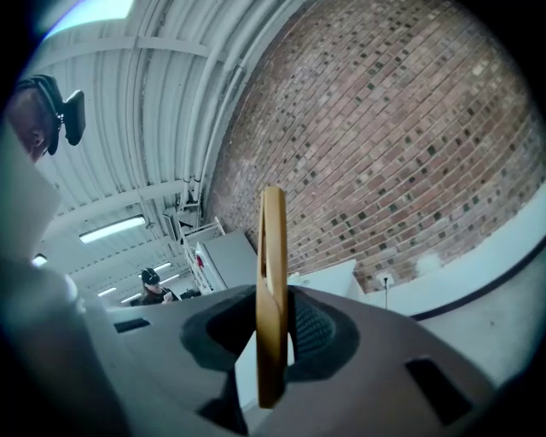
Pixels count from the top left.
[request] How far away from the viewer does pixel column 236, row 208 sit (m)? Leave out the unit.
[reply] 1.666
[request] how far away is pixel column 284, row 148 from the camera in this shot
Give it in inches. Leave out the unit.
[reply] 37.3
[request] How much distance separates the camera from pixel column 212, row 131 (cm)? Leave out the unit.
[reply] 126.5
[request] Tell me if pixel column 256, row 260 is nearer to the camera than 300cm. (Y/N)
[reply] Y
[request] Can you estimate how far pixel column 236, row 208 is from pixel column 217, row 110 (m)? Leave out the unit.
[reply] 1.208
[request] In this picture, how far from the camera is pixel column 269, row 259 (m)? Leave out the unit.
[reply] 0.095
